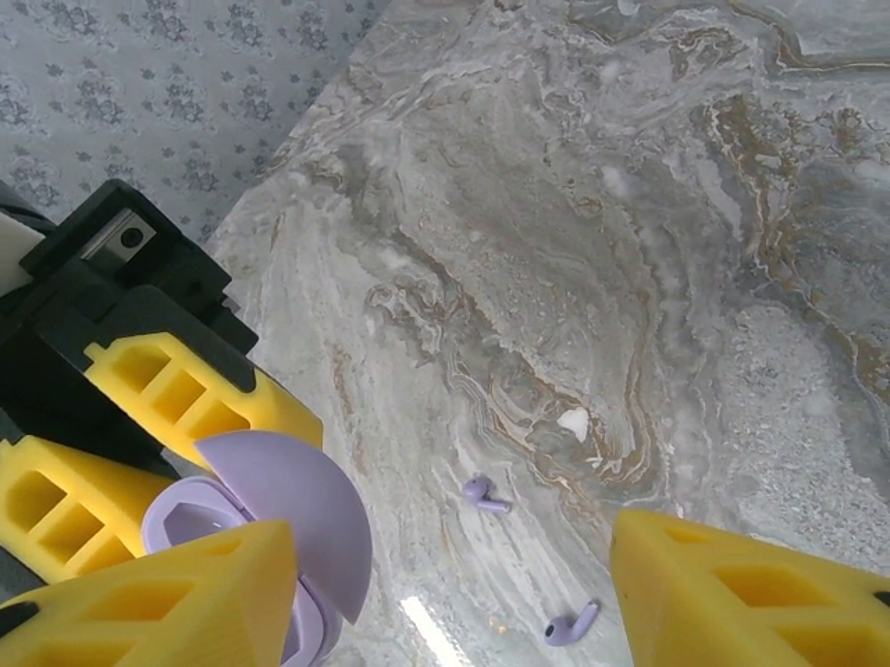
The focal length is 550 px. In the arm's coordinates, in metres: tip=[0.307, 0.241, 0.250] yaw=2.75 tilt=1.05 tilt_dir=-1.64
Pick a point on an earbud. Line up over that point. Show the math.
Earbud: pixel (561, 632)
Where the gripper would land: (681, 605)
Error right in the image ≈ -0.062 m
Error up in the image ≈ -0.010 m
Image right, in the arm's axes = (cos(yaw), sin(yaw)) = (cos(2.75), sin(2.75)) = (-0.924, 0.382)
Image up, in the arm's axes = (-sin(yaw), cos(yaw)) = (-0.382, -0.924)
Move = error right * image right + error up * image up = -0.062 * (-0.924, 0.382) + (-0.010) * (-0.382, -0.924) = (0.061, -0.014) m
Goal = tip + move = (0.307, 0.241) + (0.061, -0.014) = (0.368, 0.227) m
Length of the move = sqrt(0.061^2 + (-0.014)^2) = 0.063 m
Already lined up (within 0.02 m)? 0.063 >= 0.02, so no
